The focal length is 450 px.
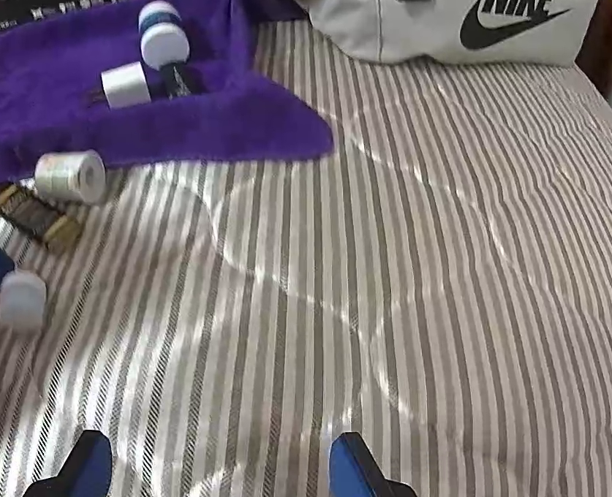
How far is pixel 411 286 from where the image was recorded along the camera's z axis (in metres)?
0.210

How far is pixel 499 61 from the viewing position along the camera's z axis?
35.8 cm

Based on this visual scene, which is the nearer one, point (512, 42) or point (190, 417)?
point (190, 417)

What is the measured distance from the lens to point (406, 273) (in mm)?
213

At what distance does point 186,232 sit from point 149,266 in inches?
1.06

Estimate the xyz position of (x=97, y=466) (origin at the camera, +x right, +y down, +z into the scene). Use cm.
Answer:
(-5.0, 5.2, 9.1)

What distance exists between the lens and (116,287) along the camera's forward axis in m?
0.201

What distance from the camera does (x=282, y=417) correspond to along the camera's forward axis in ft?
0.545

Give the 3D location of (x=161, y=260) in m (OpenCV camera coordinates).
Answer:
(-0.070, 0.005, 0.212)

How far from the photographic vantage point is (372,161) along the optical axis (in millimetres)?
265

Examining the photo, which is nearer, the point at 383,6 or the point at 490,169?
the point at 490,169

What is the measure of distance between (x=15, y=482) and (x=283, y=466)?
0.112 metres

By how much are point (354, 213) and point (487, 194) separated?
3.40 inches

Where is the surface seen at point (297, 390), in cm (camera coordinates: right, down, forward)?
(-0.3, 5.6, 17.4)

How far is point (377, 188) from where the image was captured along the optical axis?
250mm

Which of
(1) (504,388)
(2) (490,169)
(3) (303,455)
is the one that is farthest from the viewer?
(2) (490,169)

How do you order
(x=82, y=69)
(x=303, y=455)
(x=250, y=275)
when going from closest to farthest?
(x=303, y=455) → (x=250, y=275) → (x=82, y=69)

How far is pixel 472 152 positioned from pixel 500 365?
0.148 m

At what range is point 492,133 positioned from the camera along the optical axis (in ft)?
0.969

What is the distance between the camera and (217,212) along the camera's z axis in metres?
0.233

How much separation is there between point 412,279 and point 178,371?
0.378 feet

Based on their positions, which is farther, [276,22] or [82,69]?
[276,22]

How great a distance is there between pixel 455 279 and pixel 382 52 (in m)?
0.203
